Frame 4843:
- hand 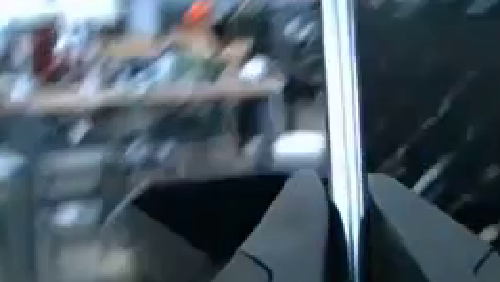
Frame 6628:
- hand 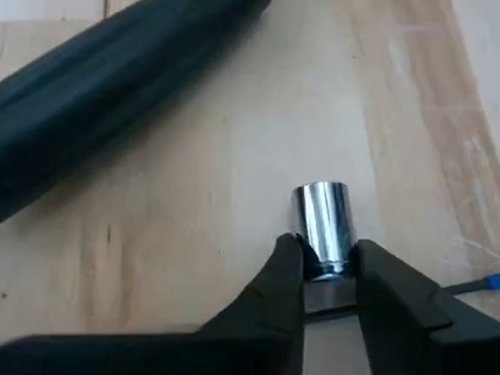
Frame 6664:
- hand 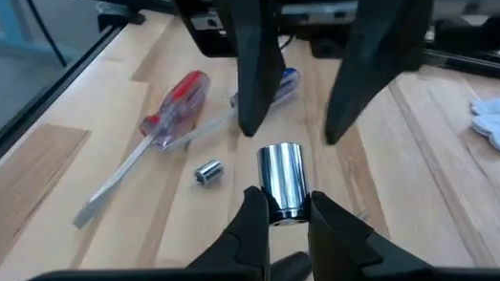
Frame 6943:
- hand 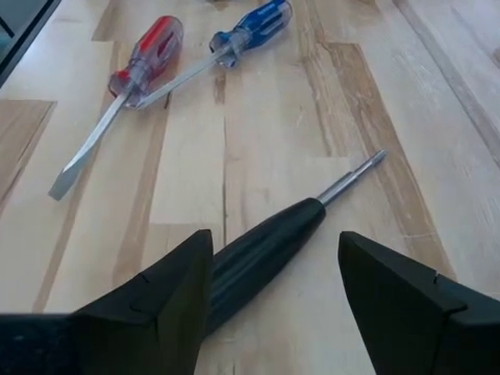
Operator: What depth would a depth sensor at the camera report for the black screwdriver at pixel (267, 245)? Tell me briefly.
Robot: Maybe 0.17 meters.
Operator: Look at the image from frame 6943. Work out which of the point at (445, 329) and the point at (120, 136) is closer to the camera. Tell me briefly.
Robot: the point at (445, 329)
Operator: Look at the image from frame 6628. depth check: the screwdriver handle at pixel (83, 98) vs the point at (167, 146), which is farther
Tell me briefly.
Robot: The point at (167, 146), it's more distant.
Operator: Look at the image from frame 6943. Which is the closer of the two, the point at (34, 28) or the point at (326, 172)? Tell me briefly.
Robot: The point at (326, 172), it seems.
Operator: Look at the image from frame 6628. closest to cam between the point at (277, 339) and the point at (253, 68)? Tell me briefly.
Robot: The point at (277, 339) is closest.
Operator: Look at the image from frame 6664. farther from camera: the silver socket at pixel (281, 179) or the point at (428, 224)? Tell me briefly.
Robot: My answer is the point at (428, 224).
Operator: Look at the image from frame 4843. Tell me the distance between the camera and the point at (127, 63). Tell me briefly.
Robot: About 2.75 meters from the camera.
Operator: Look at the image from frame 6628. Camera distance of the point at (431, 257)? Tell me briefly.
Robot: Looks like 0.11 meters.
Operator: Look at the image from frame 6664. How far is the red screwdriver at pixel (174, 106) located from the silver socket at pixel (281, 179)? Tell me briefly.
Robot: About 0.21 meters apart.
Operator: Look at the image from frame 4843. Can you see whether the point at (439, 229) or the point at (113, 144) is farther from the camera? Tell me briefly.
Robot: The point at (113, 144), it's more distant.
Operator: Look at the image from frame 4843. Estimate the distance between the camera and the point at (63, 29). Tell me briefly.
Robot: The depth is 2.56 meters.
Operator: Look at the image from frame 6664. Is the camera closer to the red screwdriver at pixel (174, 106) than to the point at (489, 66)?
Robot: Yes.
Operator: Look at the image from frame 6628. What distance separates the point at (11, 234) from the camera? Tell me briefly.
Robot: 0.12 meters.
